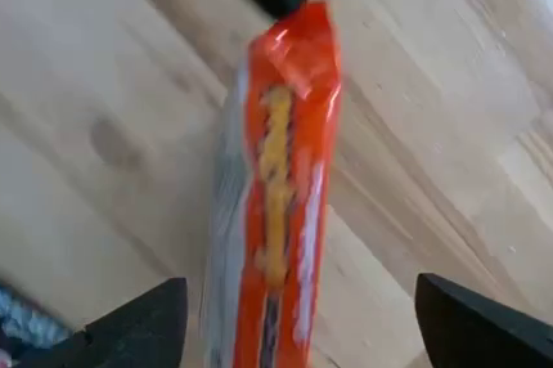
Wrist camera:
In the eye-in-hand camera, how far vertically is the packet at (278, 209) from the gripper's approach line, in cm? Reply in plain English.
Go 1.6 cm up.

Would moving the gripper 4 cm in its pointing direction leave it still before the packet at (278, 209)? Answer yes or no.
No.

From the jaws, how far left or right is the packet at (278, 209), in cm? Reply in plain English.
For the packet at (278, 209): 0.7 cm to the left.

